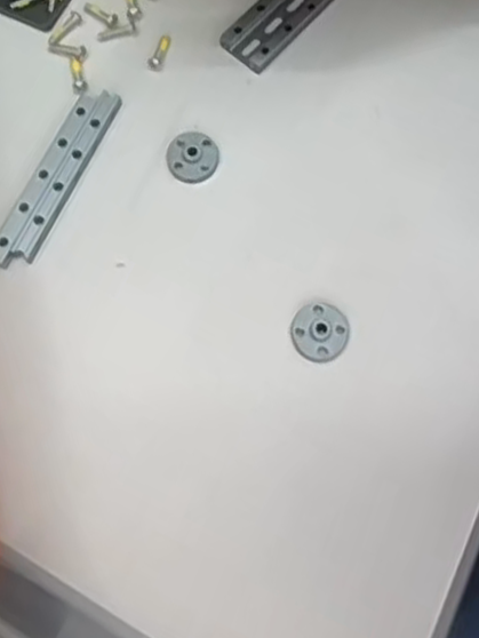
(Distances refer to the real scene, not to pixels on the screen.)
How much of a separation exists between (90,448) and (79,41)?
6.81 inches

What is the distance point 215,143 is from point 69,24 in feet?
0.293

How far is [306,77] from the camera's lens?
341mm

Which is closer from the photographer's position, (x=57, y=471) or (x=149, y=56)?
(x=57, y=471)

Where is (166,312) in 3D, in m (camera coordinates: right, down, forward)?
(-0.029, -0.004, 0.320)

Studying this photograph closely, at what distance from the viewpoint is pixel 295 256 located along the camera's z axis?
324 mm

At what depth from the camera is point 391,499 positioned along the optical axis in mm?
315

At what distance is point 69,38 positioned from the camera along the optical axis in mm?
340

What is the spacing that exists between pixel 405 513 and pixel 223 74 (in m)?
0.192

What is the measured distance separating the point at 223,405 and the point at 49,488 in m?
0.070

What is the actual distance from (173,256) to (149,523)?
0.098 meters

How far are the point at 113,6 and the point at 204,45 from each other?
46 millimetres

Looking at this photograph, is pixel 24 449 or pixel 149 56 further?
pixel 149 56

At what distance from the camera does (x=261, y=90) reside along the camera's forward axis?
0.338 m

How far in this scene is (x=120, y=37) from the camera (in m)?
0.341

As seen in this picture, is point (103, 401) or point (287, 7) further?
point (287, 7)

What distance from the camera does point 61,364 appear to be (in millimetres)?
317

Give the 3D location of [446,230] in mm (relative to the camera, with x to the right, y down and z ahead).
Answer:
(87, -38, 333)

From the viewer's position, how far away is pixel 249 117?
336mm

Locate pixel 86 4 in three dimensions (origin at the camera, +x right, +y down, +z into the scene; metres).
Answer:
(-0.071, -0.145, 0.345)

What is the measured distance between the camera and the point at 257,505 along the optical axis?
1.033ft
